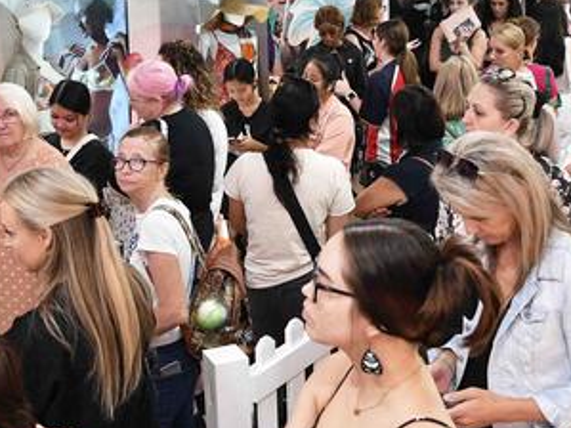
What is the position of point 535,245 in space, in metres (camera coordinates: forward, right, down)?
(2.18, 0.52, 0.07)

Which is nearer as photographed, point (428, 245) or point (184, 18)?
point (428, 245)

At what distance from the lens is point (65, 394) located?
2.13 meters

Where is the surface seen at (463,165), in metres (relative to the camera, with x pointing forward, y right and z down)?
(2.20, 0.37, -0.10)

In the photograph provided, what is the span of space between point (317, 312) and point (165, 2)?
165 inches

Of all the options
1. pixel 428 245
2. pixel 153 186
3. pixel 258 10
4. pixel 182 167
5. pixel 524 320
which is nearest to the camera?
pixel 428 245

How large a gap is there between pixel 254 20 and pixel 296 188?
10.2 feet

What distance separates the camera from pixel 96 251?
2.23 m

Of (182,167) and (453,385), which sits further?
(182,167)

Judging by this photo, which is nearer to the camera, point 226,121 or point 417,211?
point 417,211

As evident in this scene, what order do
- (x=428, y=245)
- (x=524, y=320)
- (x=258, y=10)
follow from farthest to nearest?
(x=258, y=10)
(x=524, y=320)
(x=428, y=245)

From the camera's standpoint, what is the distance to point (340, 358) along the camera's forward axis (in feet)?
6.06

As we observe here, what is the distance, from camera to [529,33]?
604 cm

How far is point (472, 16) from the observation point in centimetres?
702

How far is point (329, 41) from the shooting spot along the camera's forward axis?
6561mm

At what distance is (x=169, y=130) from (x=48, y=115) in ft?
3.06

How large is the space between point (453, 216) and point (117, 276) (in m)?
1.17

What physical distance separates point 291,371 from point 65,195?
850mm

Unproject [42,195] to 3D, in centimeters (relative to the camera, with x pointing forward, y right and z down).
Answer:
(222, -52, -4)

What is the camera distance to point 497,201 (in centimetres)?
216

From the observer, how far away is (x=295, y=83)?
3.48m

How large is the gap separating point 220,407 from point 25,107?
1.59 m

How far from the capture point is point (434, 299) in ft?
5.42
